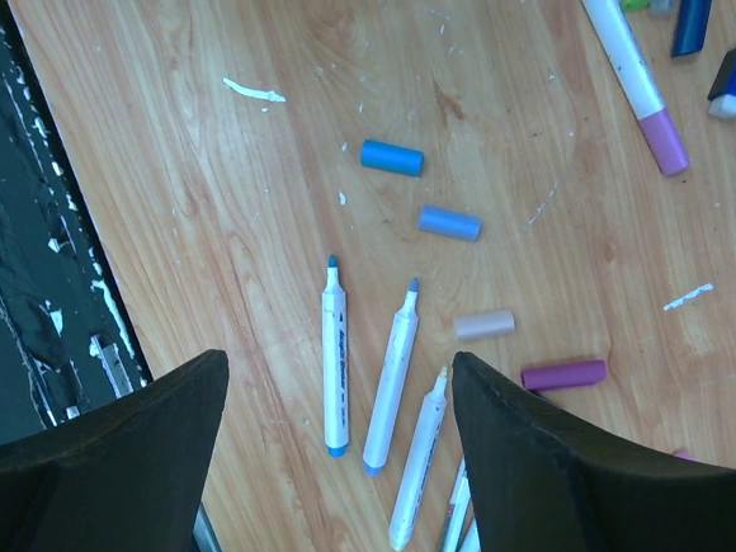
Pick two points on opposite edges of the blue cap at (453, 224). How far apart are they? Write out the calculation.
Real span ~ 3.0 cm
Edge pixels: (420, 216), (478, 231)
Span in pixels = sqrt((478 - 420)**2 + (231 - 216)**2) = 60 px
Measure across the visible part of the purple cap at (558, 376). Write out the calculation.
Real span ~ 4.4 cm
Edge pixels: (521, 380), (607, 371)
Span in pixels = sqrt((607 - 521)**2 + (380 - 371)**2) = 86 px
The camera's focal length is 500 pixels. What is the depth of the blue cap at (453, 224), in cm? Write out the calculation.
Distance from the camera = focal length * real span / span in pixels = 500 * 3.0 / 60 = 25.0 cm
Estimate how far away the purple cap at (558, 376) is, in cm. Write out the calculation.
Distance from the camera = focal length * real span / span in pixels = 500 * 4.4 / 86 = 25.6 cm
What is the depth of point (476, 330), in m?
0.256
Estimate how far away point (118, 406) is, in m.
0.100
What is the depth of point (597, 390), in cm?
26.6
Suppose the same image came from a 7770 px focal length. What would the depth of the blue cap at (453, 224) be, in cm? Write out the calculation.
Distance from the camera = focal length * real span / span in pixels = 7770 * 3.0 / 60 = 388.5 cm
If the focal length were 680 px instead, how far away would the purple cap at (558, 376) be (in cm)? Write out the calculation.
Distance from the camera = focal length * real span / span in pixels = 680 * 4.4 / 86 = 34.8 cm
